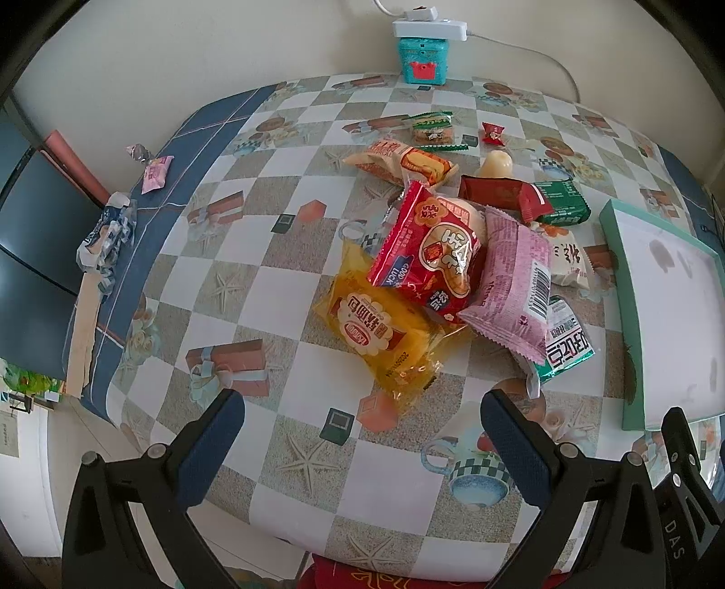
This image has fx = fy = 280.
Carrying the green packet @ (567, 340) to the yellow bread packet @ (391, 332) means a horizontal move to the left in the frame.
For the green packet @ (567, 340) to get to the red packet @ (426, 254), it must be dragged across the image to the left.
